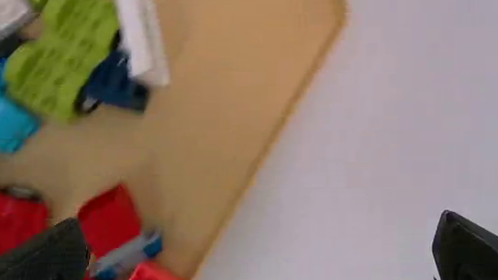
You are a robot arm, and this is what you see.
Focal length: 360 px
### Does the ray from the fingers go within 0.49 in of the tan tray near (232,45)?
No.

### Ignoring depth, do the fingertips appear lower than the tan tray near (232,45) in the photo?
Yes.

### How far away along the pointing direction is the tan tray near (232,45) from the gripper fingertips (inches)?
8.2 in.

